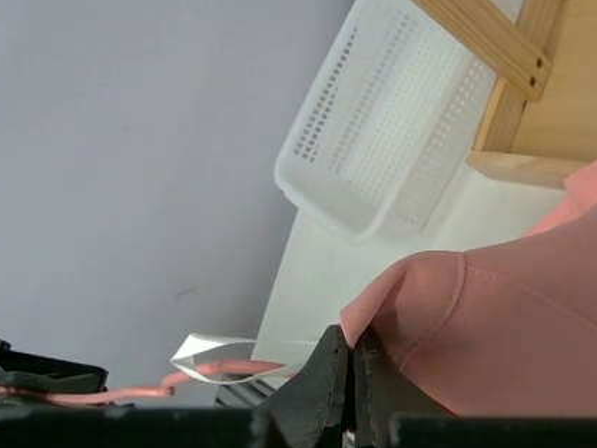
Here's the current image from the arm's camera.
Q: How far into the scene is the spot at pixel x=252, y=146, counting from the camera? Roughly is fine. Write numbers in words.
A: nine hundred thirty-two millimetres
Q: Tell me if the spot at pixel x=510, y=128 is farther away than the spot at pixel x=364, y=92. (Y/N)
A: N
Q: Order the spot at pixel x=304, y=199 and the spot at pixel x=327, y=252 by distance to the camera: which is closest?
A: the spot at pixel x=304, y=199
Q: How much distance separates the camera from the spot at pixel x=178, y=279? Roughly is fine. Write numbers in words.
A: nine hundred fifteen millimetres
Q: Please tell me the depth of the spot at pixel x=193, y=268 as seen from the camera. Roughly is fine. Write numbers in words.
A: nine hundred twenty-six millimetres
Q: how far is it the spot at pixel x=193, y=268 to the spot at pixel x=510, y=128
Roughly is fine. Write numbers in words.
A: five hundred forty-four millimetres
